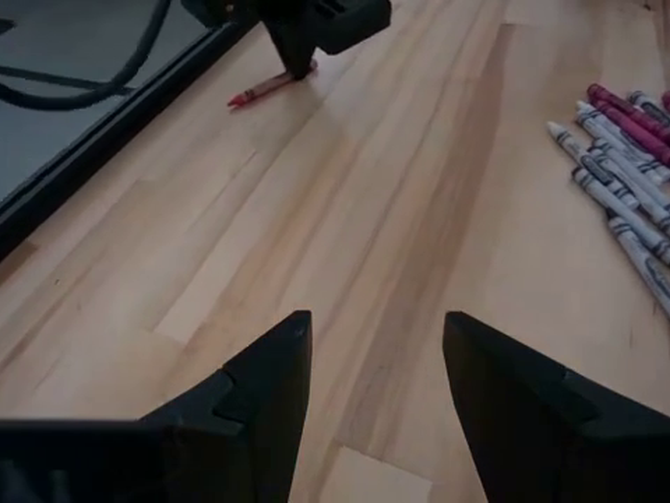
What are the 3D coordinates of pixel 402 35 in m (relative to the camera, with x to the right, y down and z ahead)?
(0.065, -0.208, 0.435)

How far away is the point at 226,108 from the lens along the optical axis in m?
0.382

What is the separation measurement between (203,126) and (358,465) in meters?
0.286

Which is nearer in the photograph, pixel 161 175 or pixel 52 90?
pixel 161 175

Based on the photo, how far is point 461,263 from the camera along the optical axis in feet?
0.834

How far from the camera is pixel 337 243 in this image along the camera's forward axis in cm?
27.3

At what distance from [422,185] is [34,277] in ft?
0.824

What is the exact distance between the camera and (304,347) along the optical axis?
3.54 inches

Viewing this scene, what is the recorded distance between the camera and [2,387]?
23.2 centimetres

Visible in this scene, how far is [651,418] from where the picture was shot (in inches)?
2.35

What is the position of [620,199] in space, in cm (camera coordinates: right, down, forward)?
(17.1, -3.1, 26.6)

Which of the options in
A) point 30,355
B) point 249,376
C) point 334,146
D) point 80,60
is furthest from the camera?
point 80,60

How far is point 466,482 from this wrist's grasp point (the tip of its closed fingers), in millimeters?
113

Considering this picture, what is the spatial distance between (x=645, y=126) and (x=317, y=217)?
0.229 meters

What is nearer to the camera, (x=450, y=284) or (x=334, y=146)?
(x=450, y=284)

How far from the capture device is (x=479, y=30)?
42.8cm

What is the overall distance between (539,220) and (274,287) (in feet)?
0.531

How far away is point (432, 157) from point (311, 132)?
95mm

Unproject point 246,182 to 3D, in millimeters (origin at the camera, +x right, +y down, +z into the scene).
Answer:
(-62, -48, 317)

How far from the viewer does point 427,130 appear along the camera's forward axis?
33.5 centimetres

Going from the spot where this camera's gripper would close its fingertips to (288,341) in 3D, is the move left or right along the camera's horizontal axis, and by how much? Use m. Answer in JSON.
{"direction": "left", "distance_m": 0.020}

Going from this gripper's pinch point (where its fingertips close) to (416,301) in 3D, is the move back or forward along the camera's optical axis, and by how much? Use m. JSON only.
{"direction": "forward", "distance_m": 0.131}

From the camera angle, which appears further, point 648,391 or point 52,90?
point 52,90

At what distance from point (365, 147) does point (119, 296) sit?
0.191 m

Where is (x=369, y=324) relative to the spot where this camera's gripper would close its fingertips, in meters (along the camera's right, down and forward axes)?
(0.006, 0.018, 0.125)

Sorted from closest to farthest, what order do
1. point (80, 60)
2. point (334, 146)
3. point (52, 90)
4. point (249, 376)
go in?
point (249, 376) < point (334, 146) < point (52, 90) < point (80, 60)

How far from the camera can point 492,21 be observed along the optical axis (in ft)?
1.429
